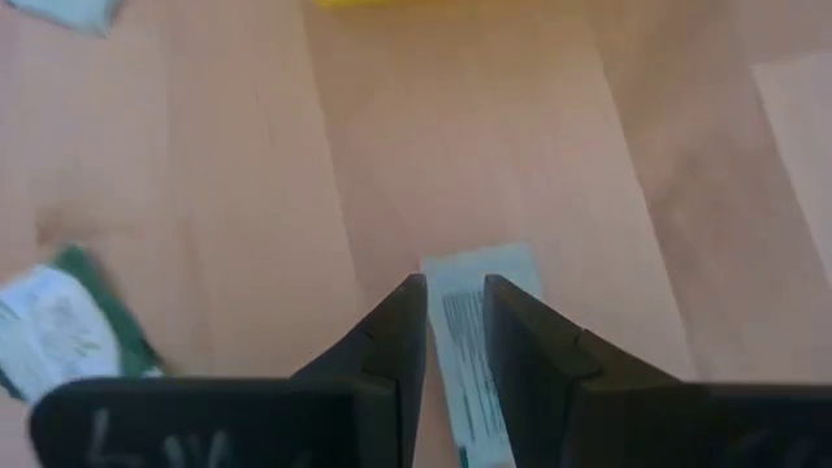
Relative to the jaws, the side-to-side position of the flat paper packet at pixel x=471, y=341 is 0.6 cm to the right.
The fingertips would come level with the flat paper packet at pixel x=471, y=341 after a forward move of 0.7 cm.
